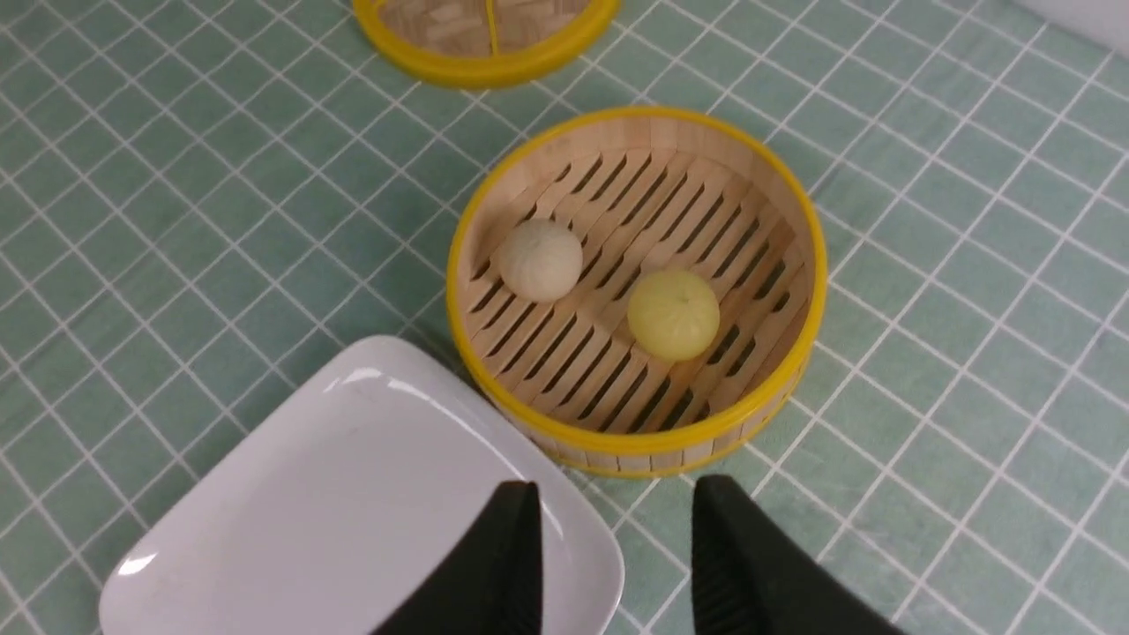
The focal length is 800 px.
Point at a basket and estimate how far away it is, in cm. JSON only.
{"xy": [672, 192], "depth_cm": 54.1}
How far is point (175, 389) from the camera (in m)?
0.542
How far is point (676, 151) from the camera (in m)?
0.543
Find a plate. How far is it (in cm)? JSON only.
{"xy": [300, 543], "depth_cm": 48.3}
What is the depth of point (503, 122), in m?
0.610
